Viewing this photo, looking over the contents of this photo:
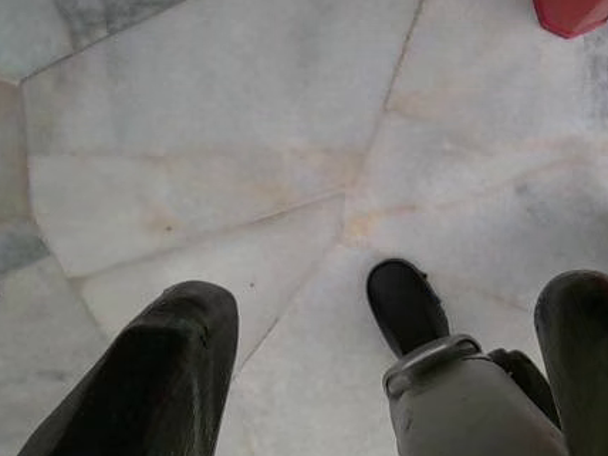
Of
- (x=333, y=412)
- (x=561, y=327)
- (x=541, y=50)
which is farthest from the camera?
(x=333, y=412)

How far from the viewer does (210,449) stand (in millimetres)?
89

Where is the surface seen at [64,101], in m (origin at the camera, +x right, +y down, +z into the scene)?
(-0.273, -0.144, 0.699)

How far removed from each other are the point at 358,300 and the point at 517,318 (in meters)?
0.180

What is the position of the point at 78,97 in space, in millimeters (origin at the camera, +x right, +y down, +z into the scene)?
(-256, -148, 696)

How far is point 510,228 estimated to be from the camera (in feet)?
2.035

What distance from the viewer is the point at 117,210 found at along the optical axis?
69.8 cm

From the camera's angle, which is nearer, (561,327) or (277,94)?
(561,327)

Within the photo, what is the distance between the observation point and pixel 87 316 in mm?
715

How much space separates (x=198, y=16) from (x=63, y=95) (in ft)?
0.601

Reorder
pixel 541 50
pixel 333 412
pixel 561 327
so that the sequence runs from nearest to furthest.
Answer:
1. pixel 561 327
2. pixel 541 50
3. pixel 333 412

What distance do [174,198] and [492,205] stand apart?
0.360 m

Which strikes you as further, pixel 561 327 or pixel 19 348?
pixel 19 348

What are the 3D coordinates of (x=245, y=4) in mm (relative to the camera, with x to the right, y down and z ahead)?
(-62, -241, 652)

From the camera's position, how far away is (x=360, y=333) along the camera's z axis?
656mm

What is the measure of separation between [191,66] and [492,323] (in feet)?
1.454

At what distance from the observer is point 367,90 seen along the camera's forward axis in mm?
636

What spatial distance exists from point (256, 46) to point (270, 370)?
0.367 meters

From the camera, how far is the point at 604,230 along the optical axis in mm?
605

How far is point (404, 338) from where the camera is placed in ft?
1.983

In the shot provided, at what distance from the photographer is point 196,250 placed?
26.90 inches

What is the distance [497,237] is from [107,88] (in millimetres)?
472

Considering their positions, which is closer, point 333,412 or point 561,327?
point 561,327
